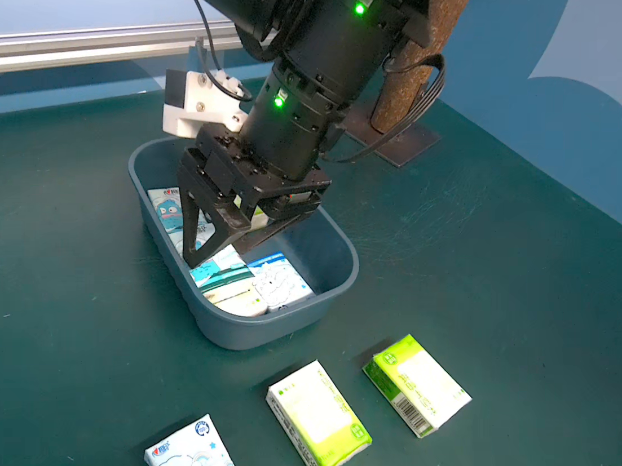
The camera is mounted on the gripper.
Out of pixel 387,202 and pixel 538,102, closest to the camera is pixel 387,202.
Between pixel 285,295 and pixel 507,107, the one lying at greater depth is pixel 507,107.
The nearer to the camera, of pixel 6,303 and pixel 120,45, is pixel 6,303.
